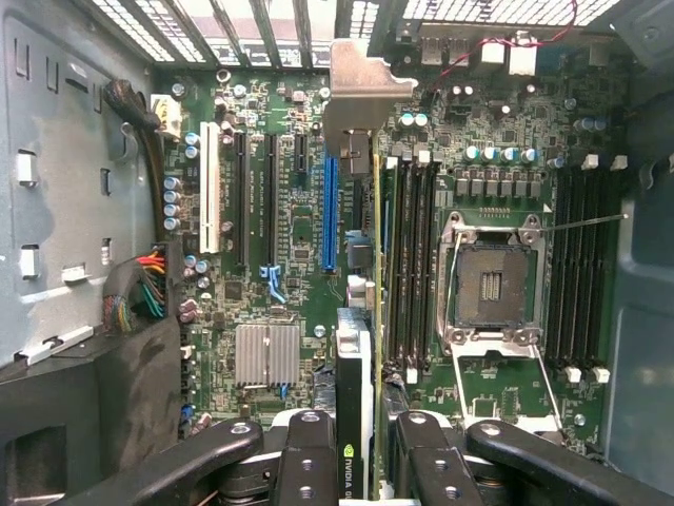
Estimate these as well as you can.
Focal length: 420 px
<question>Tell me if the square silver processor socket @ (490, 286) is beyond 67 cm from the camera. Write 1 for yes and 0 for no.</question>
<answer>0</answer>
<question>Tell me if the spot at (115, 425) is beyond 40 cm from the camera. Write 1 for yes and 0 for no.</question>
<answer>0</answer>
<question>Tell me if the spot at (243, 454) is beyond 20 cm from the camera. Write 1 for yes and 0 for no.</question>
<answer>0</answer>
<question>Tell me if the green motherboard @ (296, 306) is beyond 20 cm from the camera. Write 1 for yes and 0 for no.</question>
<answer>1</answer>
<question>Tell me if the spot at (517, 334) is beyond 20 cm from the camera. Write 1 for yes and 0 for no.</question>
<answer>1</answer>
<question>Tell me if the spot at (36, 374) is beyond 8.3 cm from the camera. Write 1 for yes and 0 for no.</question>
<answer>1</answer>
